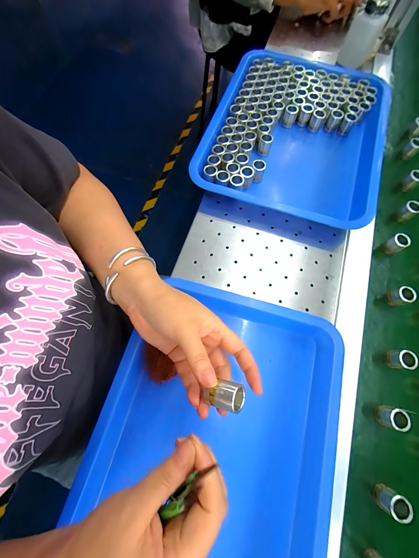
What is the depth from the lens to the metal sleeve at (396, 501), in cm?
26.3
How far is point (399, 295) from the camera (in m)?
0.333
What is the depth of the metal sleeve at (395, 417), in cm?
29.3
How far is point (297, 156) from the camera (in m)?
0.413
